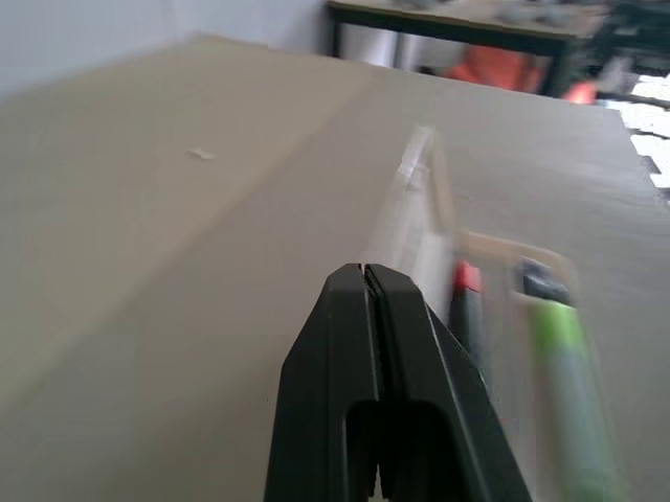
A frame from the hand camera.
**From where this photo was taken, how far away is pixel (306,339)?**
68 mm

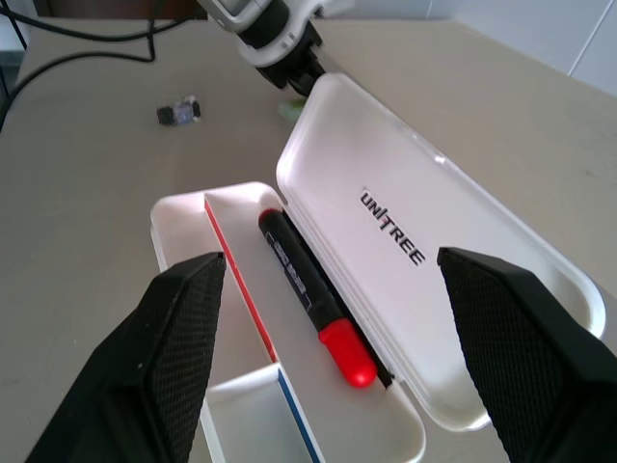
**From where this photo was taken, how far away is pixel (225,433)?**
170 mm

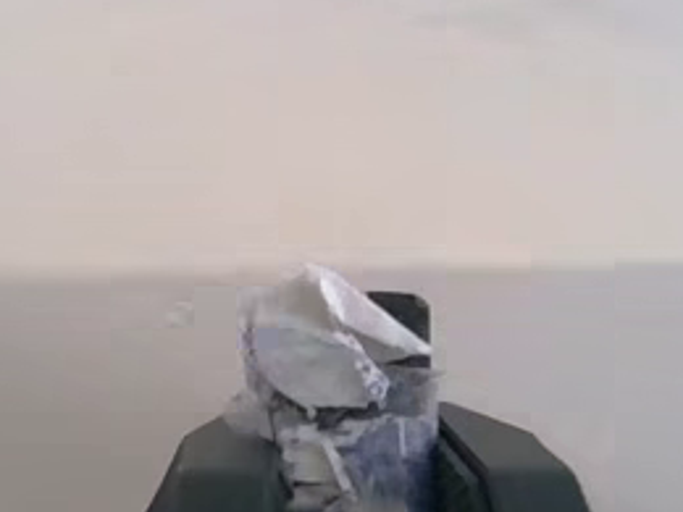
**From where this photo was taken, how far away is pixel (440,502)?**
80 mm

